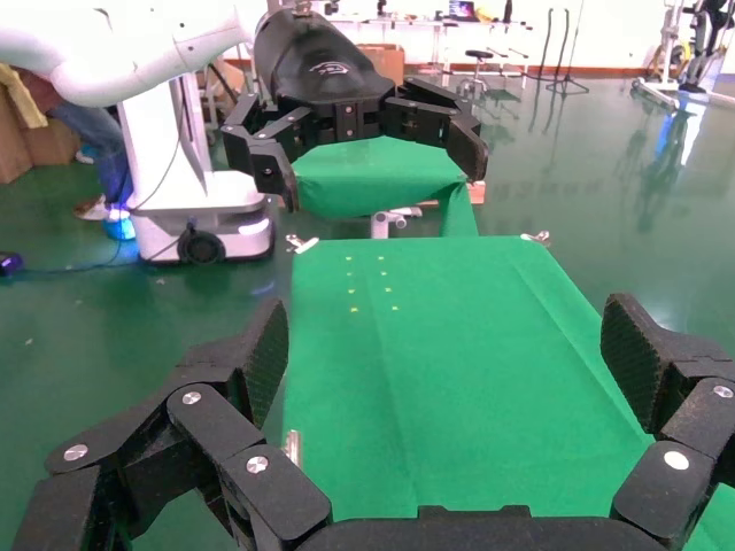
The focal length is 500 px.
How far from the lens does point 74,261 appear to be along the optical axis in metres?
2.112

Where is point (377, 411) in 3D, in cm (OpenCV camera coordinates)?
(1.5, 19.1, 70.1)

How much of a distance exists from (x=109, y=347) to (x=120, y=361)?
0.294 feet

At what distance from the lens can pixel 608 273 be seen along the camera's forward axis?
1980 millimetres

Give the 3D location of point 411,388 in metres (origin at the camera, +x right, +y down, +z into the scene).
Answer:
(0.067, 0.167, 0.737)

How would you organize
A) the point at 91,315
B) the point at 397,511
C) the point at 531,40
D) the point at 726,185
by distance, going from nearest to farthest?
the point at 397,511
the point at 91,315
the point at 726,185
the point at 531,40

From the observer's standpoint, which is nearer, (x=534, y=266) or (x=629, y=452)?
(x=629, y=452)

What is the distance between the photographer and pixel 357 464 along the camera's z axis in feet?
2.060

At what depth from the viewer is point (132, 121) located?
1.755 metres

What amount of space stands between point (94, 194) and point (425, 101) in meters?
2.775

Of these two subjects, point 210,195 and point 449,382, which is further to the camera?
point 210,195

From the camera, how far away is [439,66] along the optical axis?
4.380 meters

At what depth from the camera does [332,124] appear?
0.306 m

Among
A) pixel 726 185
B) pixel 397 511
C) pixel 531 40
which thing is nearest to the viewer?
pixel 397 511

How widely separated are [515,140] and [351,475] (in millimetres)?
3131

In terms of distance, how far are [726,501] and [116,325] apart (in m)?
1.727

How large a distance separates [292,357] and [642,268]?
175.9 cm

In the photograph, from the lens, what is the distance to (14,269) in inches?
81.32

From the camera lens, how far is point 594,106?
13.084 ft

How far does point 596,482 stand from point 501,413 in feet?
0.491

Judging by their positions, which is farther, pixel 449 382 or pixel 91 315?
pixel 91 315

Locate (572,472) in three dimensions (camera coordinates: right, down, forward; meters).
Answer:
(0.258, 0.248, 0.603)

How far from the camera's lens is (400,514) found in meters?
0.568
